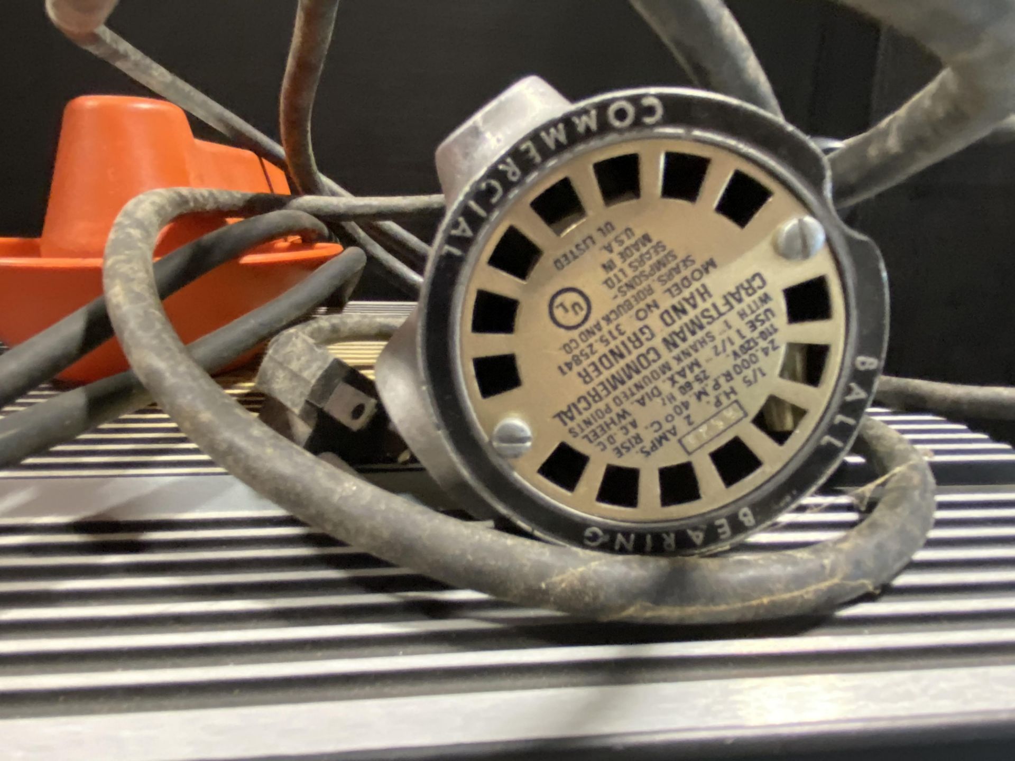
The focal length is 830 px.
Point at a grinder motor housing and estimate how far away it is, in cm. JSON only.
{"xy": [636, 321], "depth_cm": 14.1}
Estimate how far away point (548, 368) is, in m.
0.14
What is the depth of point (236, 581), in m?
0.15
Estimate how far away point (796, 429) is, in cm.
14.5
